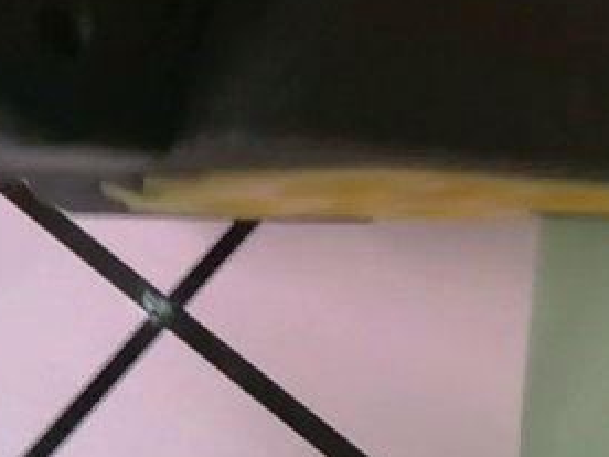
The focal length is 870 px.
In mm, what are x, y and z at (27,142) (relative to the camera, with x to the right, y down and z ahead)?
(-15, -5, 52)

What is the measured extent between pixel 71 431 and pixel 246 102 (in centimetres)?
10.5

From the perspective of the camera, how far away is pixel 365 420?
0.439 ft

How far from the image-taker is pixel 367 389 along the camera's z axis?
13.6cm

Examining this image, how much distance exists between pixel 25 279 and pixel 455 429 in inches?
3.08

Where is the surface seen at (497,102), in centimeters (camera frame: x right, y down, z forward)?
(1.3, -0.8, 5.9)

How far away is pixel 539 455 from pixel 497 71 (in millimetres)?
83

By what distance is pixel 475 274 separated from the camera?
14.0 centimetres

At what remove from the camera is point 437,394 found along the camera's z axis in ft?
0.436

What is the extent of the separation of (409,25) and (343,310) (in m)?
0.091

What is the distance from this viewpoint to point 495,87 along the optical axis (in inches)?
2.31

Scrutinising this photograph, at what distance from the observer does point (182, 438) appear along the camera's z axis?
14.0 centimetres

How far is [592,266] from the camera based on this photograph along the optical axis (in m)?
0.136

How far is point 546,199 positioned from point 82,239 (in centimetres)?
9.9

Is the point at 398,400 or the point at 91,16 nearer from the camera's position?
the point at 91,16

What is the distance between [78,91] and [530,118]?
0.029 meters

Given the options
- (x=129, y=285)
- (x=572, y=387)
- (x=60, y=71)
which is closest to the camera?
(x=60, y=71)

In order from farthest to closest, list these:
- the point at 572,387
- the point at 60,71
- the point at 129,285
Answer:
1. the point at 129,285
2. the point at 572,387
3. the point at 60,71

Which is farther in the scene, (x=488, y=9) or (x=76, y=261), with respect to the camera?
(x=76, y=261)

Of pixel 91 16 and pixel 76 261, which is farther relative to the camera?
pixel 76 261

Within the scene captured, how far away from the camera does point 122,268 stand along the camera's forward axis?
15.5 cm

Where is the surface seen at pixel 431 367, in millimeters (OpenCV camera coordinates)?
(20, 22, 135)

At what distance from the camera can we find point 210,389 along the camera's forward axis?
142 mm
